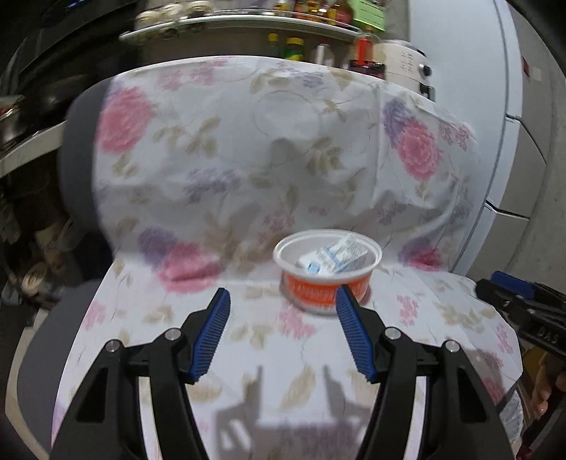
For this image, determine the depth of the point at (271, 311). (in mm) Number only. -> 282
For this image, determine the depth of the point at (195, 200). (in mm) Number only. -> 279
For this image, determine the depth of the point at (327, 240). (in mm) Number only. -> 339
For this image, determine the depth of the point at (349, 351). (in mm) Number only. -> 230
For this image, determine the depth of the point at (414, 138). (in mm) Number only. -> 310
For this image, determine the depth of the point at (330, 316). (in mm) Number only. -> 278
